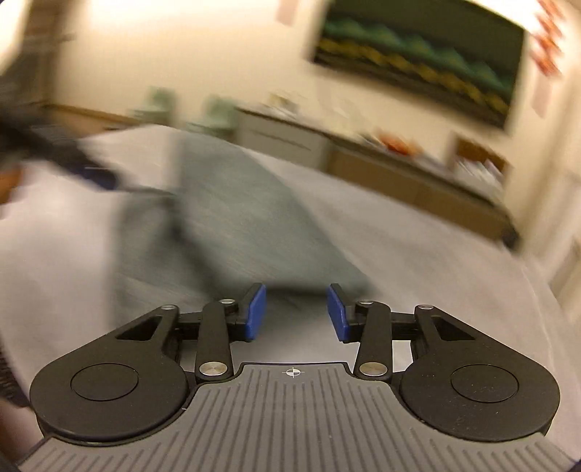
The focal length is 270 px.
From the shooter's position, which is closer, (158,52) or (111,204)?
(111,204)

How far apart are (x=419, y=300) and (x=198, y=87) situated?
87.12 inches

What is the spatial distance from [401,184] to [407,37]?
3.011 feet

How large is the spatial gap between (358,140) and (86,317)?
147.1 cm

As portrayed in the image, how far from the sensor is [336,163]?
138.0cm

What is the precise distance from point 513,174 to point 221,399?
1880 mm

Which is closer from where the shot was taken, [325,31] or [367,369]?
[367,369]

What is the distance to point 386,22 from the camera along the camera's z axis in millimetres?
1153

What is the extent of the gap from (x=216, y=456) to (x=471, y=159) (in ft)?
5.849

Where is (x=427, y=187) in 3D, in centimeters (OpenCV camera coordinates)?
(66.2, -26.2, 123.4)

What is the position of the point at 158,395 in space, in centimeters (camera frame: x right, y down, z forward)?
(-3.1, 3.5, 4.8)

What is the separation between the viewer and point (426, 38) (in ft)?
3.633

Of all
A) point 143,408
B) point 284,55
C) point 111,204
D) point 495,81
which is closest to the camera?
point 143,408

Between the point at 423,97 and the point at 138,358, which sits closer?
the point at 138,358

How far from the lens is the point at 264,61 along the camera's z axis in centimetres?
159.1

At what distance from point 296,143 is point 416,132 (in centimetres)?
73.6

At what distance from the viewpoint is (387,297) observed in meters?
0.384

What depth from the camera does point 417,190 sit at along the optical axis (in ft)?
4.125

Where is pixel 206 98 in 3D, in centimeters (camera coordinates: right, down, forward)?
(-71.6, -112.4, 186.9)

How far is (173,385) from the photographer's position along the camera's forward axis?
0.052 metres

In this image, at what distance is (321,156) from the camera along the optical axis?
4.589ft

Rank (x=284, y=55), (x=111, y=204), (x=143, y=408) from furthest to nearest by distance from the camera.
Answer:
(x=284, y=55) → (x=111, y=204) → (x=143, y=408)

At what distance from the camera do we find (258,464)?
0.116ft
